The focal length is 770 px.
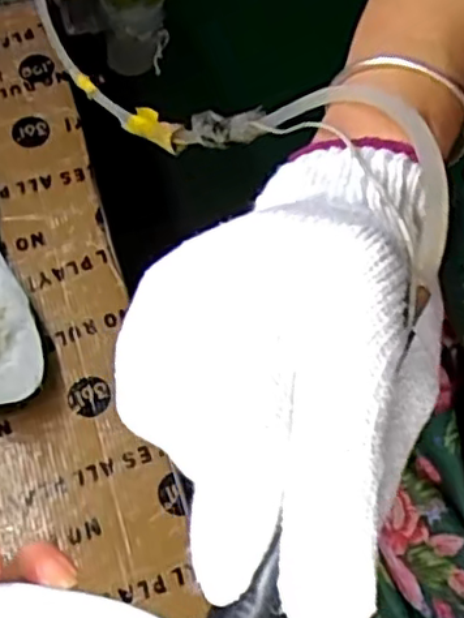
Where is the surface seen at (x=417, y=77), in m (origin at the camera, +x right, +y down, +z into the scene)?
(0.068, -0.086, 0.299)

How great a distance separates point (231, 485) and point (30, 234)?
1.583 ft

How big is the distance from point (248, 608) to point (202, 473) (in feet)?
0.12

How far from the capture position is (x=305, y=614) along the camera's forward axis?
0.19 metres

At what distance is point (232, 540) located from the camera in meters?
0.20

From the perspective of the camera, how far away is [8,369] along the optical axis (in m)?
0.56

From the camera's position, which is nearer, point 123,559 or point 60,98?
point 123,559

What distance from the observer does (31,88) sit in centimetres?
68.9

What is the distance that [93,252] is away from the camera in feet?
2.09

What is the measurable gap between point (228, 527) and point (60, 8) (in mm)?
670

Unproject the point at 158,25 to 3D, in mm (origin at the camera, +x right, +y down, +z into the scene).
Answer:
(-80, -305, 827)

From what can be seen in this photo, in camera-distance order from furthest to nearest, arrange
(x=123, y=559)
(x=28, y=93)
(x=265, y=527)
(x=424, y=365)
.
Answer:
(x=28, y=93) → (x=123, y=559) → (x=424, y=365) → (x=265, y=527)

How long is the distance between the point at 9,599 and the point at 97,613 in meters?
0.03

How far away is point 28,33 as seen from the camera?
0.70 meters

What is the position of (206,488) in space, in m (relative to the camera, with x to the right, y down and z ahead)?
(-0.007, 0.047, 0.202)

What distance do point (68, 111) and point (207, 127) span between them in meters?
0.30

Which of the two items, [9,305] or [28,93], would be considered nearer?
[9,305]

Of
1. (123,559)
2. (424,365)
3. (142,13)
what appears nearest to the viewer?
(424,365)

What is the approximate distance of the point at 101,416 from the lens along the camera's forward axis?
23.09 inches

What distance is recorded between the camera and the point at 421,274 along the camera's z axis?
0.21 m

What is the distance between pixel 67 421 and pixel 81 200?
0.20 meters

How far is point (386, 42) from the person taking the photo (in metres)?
0.32

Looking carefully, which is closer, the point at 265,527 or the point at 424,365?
the point at 265,527
